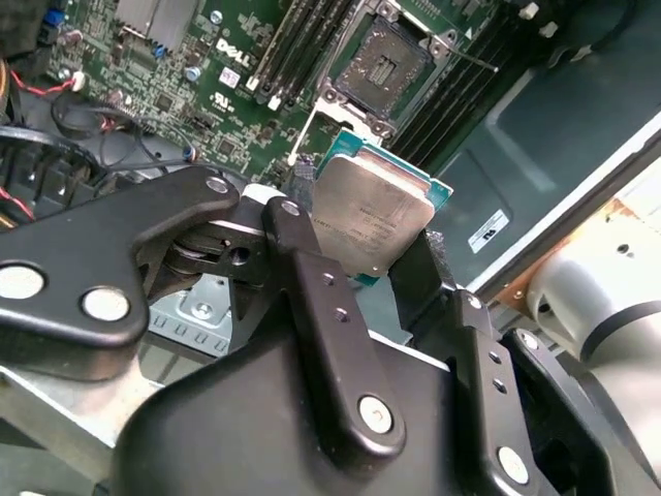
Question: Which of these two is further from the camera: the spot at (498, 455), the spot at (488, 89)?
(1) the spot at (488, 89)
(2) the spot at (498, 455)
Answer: (1)

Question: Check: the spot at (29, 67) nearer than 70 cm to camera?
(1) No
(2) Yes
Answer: (2)

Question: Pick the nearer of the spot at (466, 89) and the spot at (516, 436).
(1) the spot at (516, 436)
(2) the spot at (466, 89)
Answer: (1)

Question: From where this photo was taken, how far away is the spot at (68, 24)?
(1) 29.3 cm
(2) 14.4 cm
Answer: (1)

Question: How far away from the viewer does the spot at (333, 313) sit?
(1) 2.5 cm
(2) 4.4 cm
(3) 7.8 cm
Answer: (3)

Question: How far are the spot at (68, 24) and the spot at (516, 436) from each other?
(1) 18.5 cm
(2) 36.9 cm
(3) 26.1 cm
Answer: (2)

